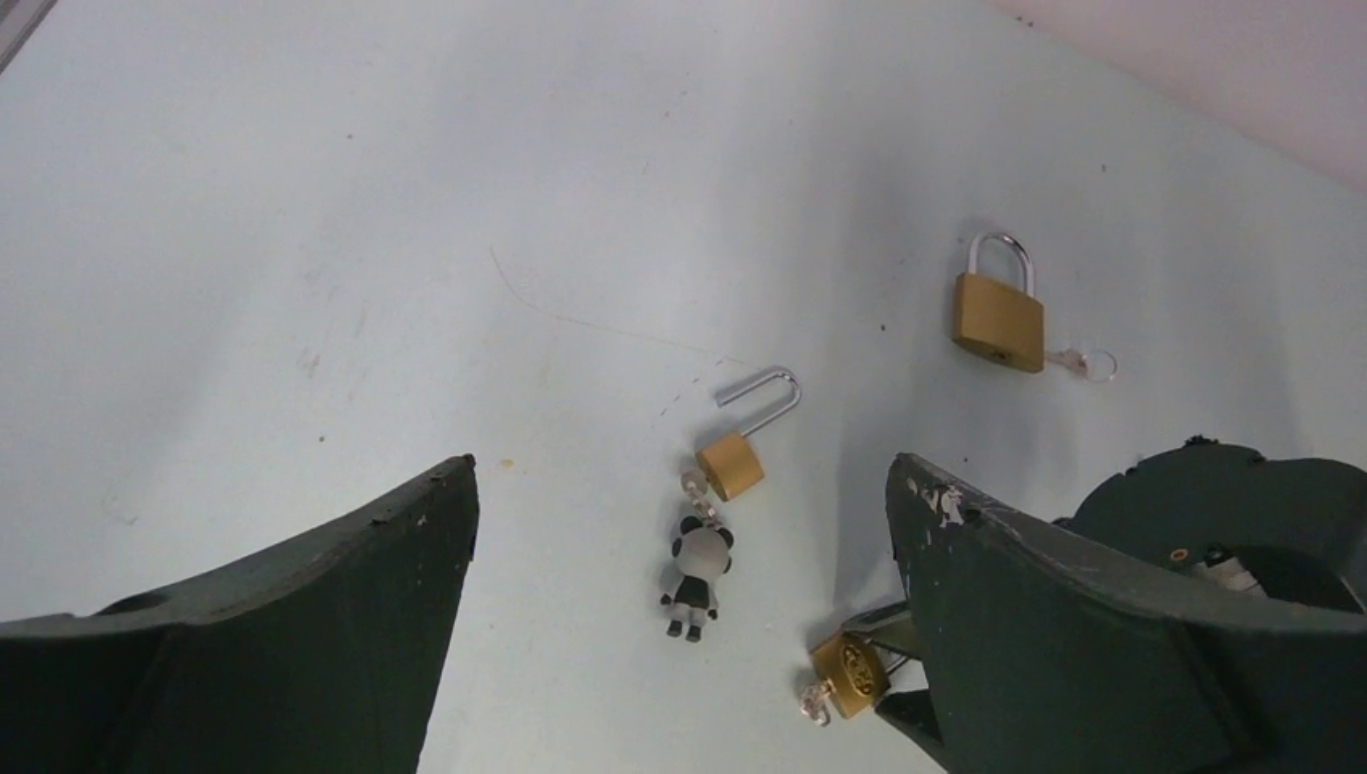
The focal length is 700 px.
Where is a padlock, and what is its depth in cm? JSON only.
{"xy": [998, 313], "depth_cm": 45.2}
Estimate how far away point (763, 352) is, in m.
0.404
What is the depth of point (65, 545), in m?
0.274
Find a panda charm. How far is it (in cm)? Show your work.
Pixel: (705, 540)
Opposite edges: (672, 552), (731, 563)
Size in pixels = sqrt((731 - 672)^2 + (563 - 552)^2) = 60 px
Actual size: about 3.0 cm
Depth = focal length * actual size / size in pixels = 700 * 3.0 / 60 = 35.0 cm
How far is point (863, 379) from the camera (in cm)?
42.1
